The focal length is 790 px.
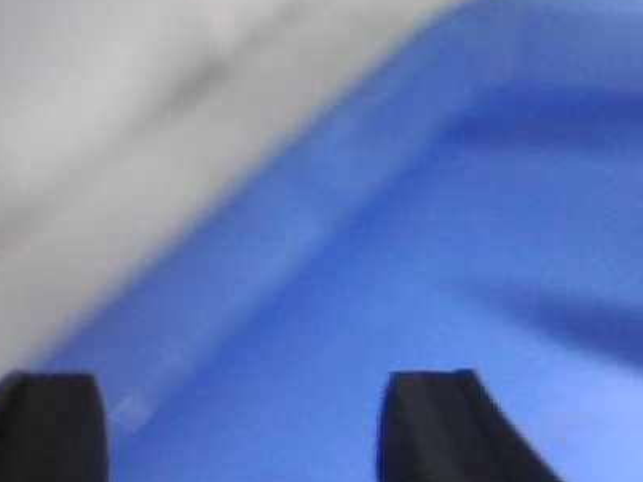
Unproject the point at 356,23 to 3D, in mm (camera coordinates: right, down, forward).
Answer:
(19, -120, 436)

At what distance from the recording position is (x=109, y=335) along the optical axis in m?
0.26

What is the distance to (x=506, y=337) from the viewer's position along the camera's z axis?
24.4 centimetres

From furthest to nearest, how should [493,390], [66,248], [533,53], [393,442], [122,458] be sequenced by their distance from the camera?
[66,248], [533,53], [122,458], [493,390], [393,442]

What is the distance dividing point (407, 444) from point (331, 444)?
0.14 metres

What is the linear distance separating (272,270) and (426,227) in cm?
5.8

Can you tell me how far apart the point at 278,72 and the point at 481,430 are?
1.132 feet

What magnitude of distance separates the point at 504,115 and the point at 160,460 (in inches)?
7.29

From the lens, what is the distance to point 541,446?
216 millimetres

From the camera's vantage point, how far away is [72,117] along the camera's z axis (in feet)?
1.30

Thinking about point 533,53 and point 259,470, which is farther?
point 533,53

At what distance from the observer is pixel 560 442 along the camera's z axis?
21.5 cm

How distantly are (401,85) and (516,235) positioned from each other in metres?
0.08

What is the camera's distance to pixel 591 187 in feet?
0.91

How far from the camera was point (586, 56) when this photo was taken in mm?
307

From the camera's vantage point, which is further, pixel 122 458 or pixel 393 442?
pixel 122 458

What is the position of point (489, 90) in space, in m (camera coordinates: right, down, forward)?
(0.069, -0.063, 0.334)

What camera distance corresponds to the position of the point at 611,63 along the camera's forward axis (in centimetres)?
30.1

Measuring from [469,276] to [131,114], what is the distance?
0.23 metres

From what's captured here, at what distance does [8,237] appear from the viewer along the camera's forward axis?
39.3 cm

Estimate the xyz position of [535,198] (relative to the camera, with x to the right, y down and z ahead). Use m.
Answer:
(0.073, -0.015, 0.281)

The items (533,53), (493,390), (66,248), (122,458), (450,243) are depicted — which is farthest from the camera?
(66,248)

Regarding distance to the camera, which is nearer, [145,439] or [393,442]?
[393,442]
